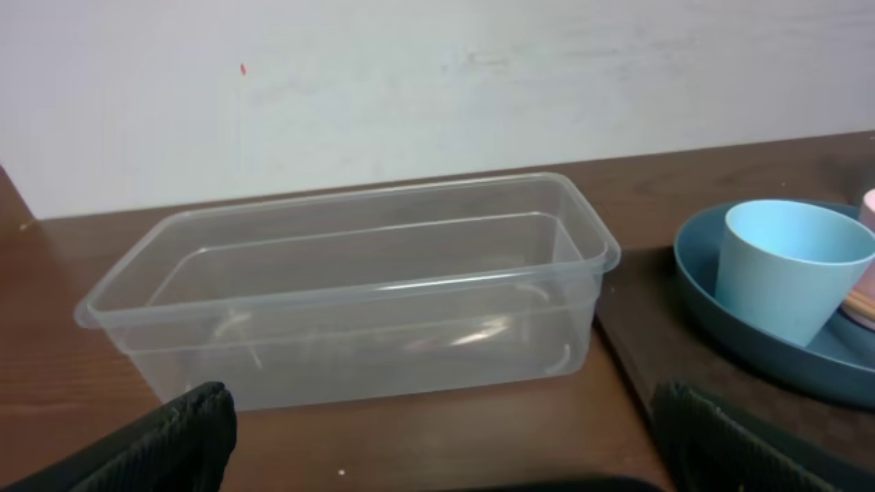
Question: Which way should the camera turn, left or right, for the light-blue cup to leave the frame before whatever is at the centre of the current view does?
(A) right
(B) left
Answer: (B) left

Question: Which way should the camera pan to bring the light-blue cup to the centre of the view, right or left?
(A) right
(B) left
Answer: (A) right

